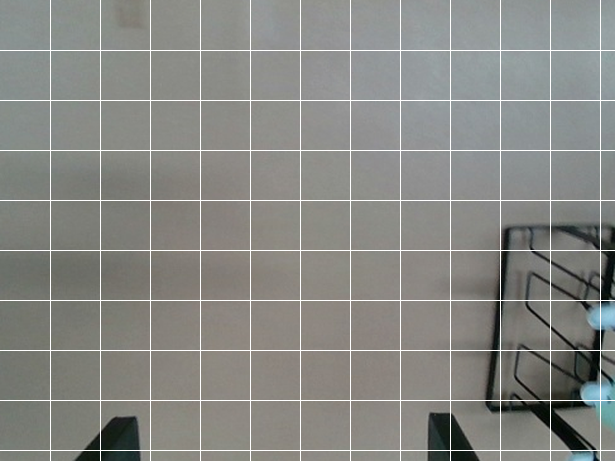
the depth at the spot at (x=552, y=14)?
18.9 inches.
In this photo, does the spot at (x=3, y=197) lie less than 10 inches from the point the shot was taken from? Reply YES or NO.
NO.
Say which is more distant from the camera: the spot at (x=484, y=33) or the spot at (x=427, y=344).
The spot at (x=427, y=344).
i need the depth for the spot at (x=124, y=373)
21.2 inches.
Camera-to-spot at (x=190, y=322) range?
20.8 inches.
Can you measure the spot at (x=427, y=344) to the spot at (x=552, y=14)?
14.5 inches.
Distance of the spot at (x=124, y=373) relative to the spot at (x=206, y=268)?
6.0 inches.
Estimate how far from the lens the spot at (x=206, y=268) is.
20.3 inches.
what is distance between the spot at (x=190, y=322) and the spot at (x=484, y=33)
16.7 inches.
